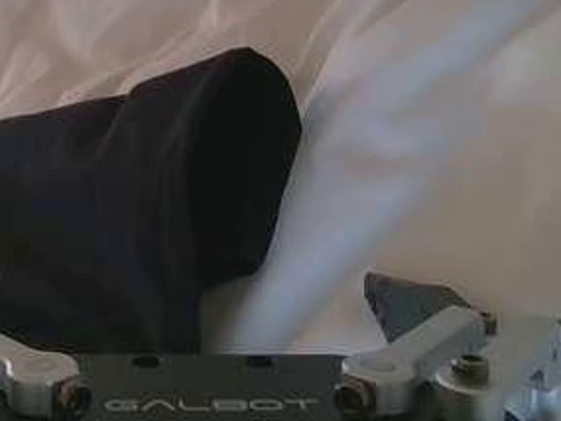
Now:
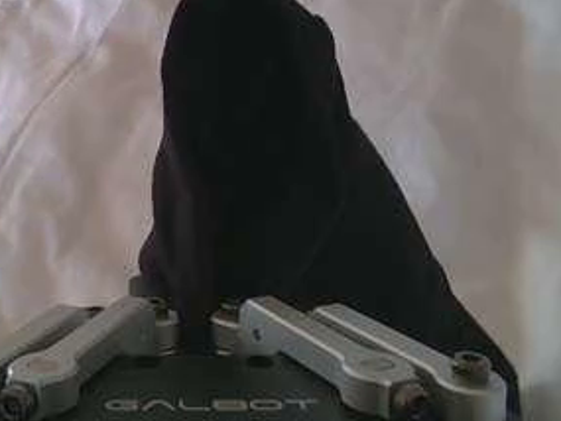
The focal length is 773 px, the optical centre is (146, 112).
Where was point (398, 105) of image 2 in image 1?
out of view
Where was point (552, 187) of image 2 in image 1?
out of view
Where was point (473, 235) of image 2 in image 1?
out of view
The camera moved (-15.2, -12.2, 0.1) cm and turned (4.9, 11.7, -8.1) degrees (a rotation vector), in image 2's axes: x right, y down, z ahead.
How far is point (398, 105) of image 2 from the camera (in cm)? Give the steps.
Match in image 1: out of view, so can't triangulate
Depth ≈ 49.4 cm
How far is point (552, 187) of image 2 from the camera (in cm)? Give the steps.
Match in image 1: out of view, so can't triangulate
Depth ≈ 40.4 cm
